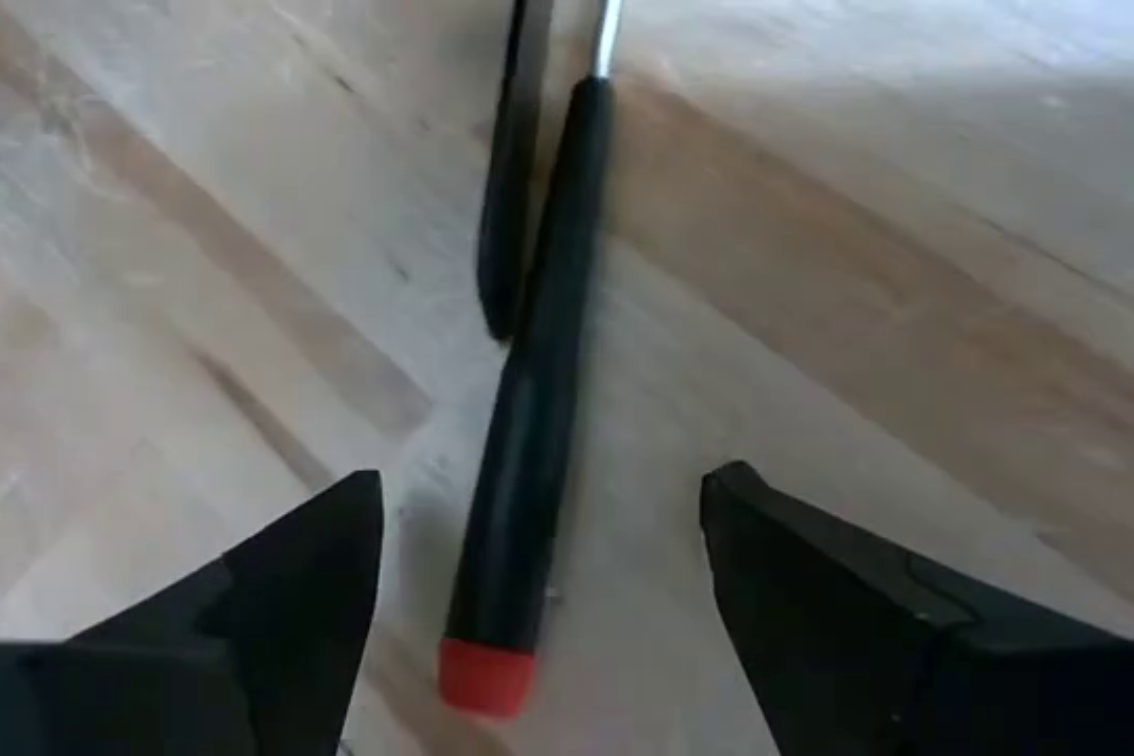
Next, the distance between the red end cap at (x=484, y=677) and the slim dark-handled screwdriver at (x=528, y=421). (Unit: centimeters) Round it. 4 centimeters
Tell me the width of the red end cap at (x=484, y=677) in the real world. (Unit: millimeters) 14 millimeters
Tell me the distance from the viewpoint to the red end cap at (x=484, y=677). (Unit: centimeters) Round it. 10 centimeters
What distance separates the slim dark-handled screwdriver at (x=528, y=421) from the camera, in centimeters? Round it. 11 centimeters
